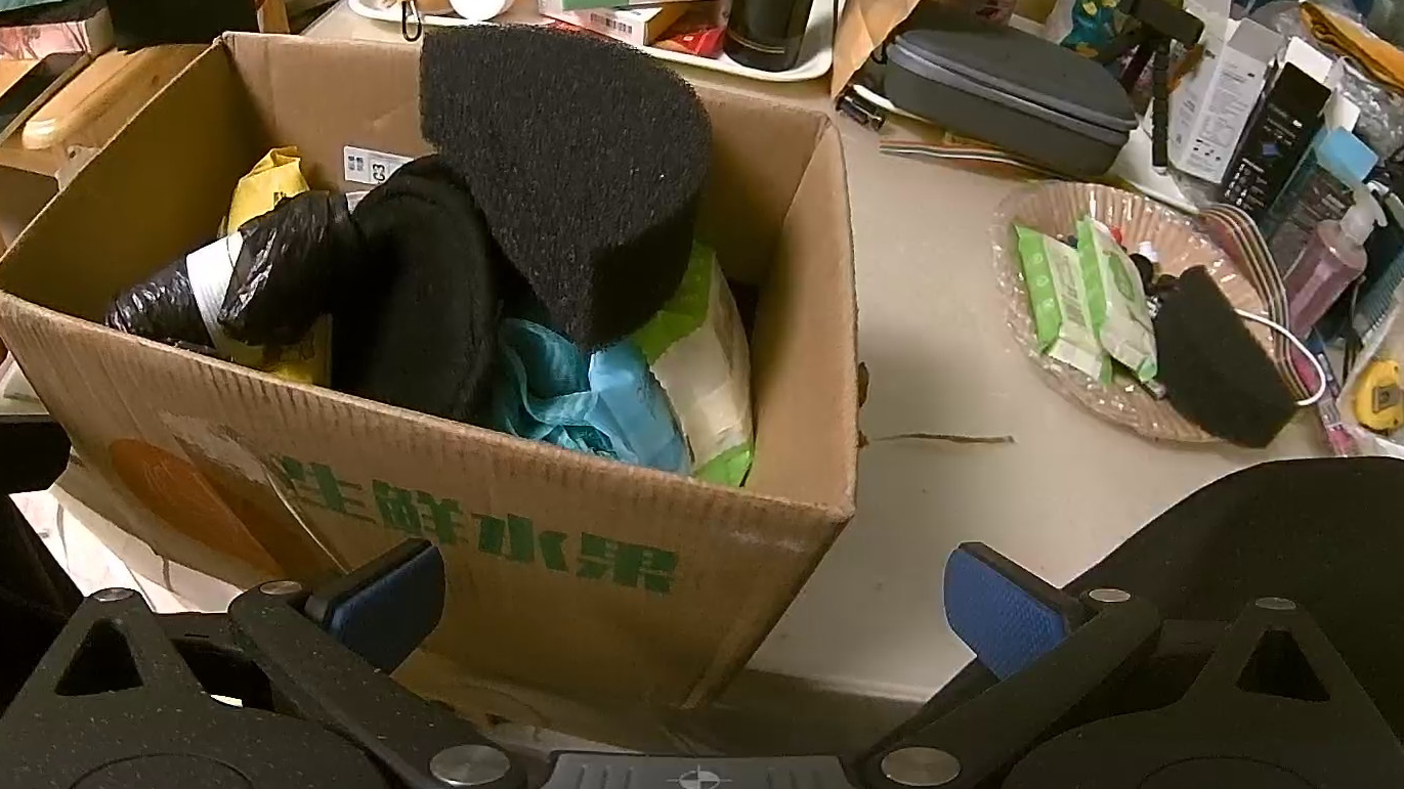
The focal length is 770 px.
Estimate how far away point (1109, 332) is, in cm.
41.0
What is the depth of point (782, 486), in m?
0.210
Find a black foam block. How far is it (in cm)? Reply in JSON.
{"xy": [581, 148], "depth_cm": 20.1}
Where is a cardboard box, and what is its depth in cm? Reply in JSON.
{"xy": [592, 578], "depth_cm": 19.6}
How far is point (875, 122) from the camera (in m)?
0.568
